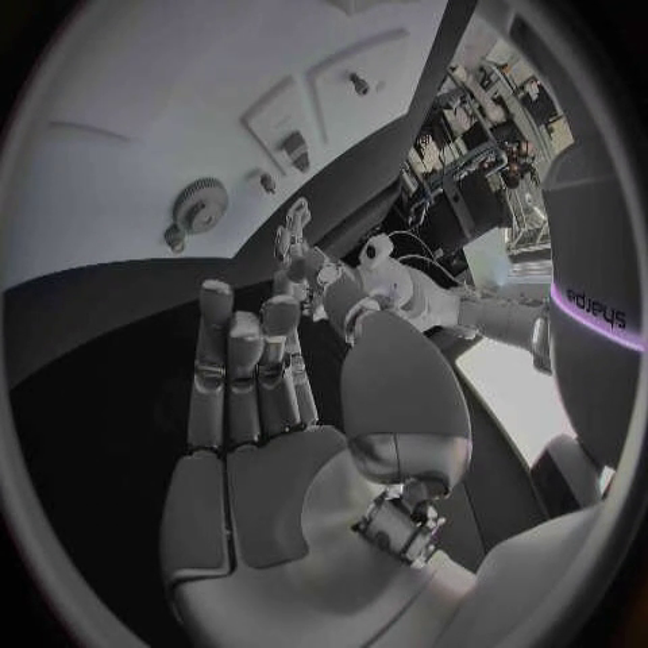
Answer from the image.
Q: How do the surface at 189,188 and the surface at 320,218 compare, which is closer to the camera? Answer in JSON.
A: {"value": "surface at 189,188"}
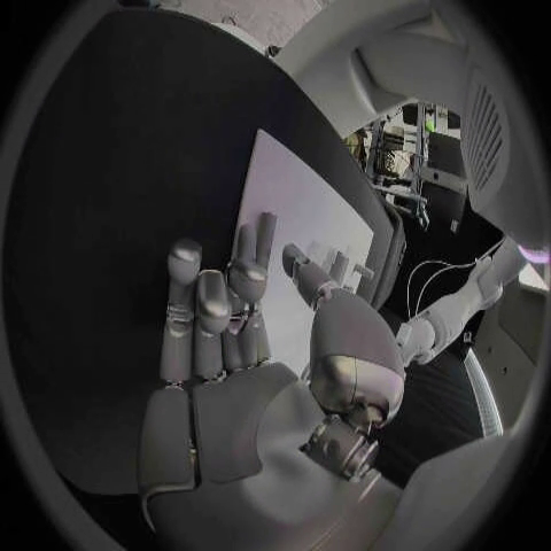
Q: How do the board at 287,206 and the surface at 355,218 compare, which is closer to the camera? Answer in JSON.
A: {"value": "board at 287,206"}
